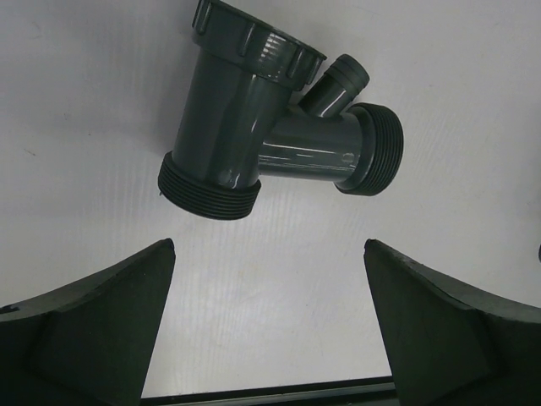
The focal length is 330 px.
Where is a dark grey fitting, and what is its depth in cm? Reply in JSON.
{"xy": [241, 131], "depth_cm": 15.7}
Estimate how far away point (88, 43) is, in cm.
17.5
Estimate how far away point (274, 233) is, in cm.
25.3
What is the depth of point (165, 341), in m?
0.277
